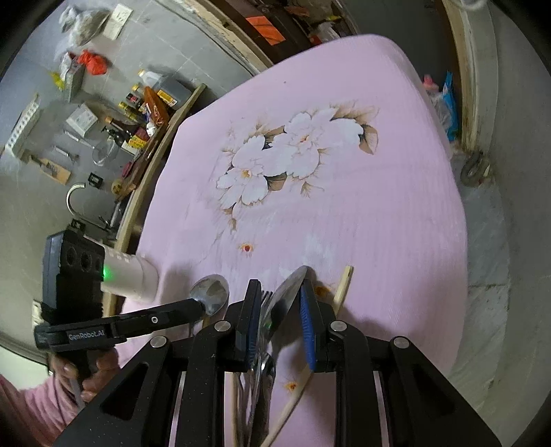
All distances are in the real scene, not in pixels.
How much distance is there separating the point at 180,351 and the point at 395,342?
82mm

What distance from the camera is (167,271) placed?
0.820 feet

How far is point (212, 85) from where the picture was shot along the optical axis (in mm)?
651

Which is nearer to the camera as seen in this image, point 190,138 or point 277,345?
point 277,345

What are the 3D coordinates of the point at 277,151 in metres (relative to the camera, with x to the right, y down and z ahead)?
(0.000, -0.081, 0.202)

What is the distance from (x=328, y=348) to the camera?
0.07 m

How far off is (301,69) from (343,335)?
31.7cm

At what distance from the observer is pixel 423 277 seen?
9.2cm

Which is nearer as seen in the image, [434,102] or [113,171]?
[434,102]

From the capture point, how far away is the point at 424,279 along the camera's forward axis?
0.09 m

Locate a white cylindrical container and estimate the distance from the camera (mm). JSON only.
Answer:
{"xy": [131, 279], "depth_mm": 237}

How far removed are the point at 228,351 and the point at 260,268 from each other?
88 mm

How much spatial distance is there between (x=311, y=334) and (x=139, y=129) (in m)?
1.03

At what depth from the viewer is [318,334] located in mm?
73

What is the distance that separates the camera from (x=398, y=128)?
12.8 centimetres

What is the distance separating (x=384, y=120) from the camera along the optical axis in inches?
5.42

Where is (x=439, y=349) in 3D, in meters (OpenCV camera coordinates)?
(0.085, 0.062, 0.072)

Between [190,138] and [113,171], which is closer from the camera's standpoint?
[190,138]

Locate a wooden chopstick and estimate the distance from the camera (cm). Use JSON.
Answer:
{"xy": [343, 285], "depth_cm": 11.5}
